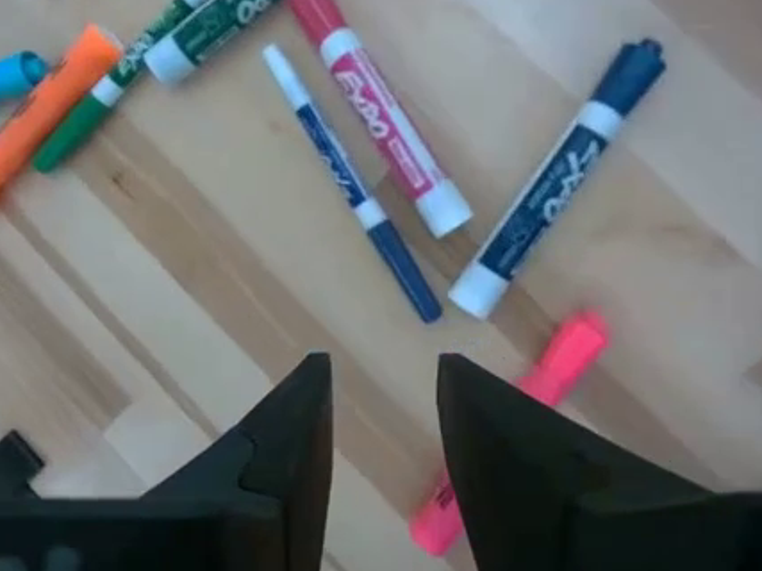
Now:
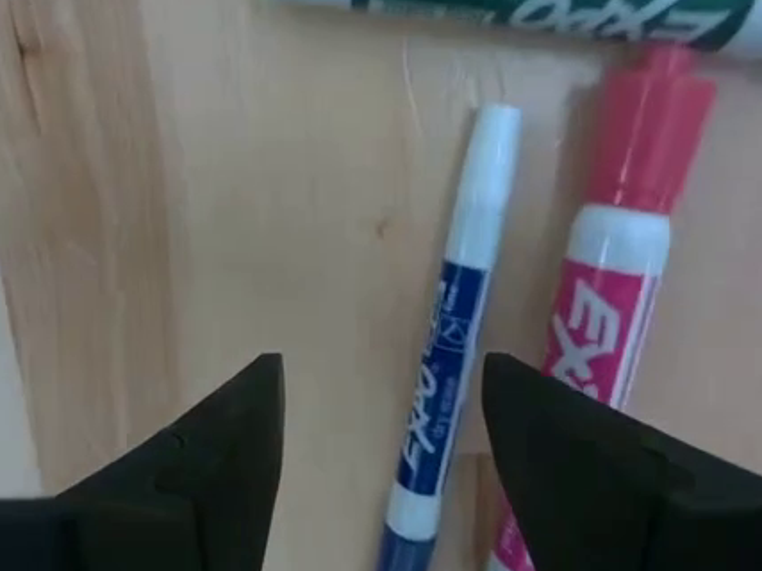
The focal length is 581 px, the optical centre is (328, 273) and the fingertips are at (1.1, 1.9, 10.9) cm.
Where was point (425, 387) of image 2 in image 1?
[327, 162]
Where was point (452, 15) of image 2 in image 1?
[225, 39]
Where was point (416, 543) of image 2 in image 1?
[380, 225]
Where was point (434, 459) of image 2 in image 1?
[353, 185]
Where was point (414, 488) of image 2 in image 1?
[357, 203]
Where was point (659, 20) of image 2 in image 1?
out of view
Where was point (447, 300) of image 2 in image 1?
[306, 124]
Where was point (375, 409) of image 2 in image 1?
[326, 206]
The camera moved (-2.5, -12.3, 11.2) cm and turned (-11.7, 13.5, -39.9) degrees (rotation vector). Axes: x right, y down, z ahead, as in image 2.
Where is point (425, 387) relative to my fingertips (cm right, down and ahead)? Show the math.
In image 1: (327, 162)
Lens distortion: small
With the camera's turn undone = (327, 162) rotated by (11.7, -13.5, 39.9) degrees = (314, 19)
Parallax in y = 19 − 387 = -368 px
Pixels from centre = 19 − 273 = -254 px
Depth = (focal length × move down − pixels from centre × move ahead) / parallax = (581 × (-12.3) − (-254) × 11.2) / (-368) = (-7146.3 − (-2844.8)) / (-368) = -4301.5 / (-368) = 11.7 cm
Right of the camera = (x − centre x) × depth / focal length = (425 − 328) × 11.7 / 581 = 2.0 cm
Down from the camera = (y − centre y) × depth / focal length = (387 − 273) × 11.7 / 581 = 2.3 cm
From the fingertips = (right, down, depth) − fingertips = (2.0, 2.3, 11.7) − (1.1, 1.9, 10.9) = (0.9, 0.4, 0.8) cm
Would the fingertips close on that exact spot? maybe
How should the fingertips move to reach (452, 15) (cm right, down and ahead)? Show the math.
In image 1: (225, 39)
Lens distortion: small
With the camera's turn undone = (225, 39) rotated by (11.7, -13.5, 39.9) degrees = (318, -181)
Parallax in y = -181 − 15 = -196 px
Pixels from centre = -181 − 273 = -454 px
Depth = (focal length × move down − pixels from centre × move ahead) / parallax = (581 × (-12.3) − (-454) × 11.2) / (-196) = (-7146.3 − (-5084.8)) / (-196) = -2061.5 / (-196) = 10.5 cm
Right of the camera = (x − centre x) × depth / focal length = (452 − 328) × 10.5 / 581 = 2.2 cm
Down from the camera = (y − centre y) × depth / focal length = (15 − 273) × 10.5 / 581 = -4.7 cm
From the fingertips = (right, down, depth) − fingertips = (2.2, -4.7, 10.5) − (1.1, 1.9, 10.9) = (1.1, -6.6, -0.4) cm
Would the fingertips close on that exact spot? no
